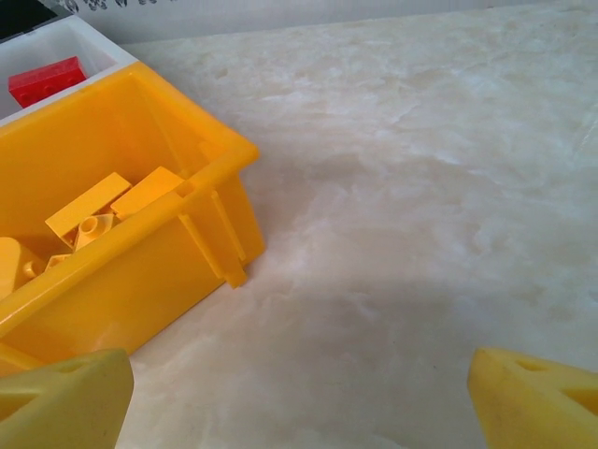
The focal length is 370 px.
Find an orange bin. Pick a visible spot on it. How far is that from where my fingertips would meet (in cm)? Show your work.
Where the fingertips would meet: pixel (301, 367), depth ≈ 9.3 cm
Orange bin: pixel (127, 125), depth ≈ 22.2 cm
Forward = object depth − fingertip depth = 22.2 − 9.3 = 12.9 cm
Right of the fingertips ≈ -10.5 cm
Down from the fingertips ≈ -9.8 cm
Straight-line distance = √(forward² + right² + down²) = √(12.9² + (-10.5)² + (-9.8)²) = 19.3 cm
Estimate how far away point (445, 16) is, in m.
0.36
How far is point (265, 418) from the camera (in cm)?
16.2
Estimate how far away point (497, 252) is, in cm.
19.6
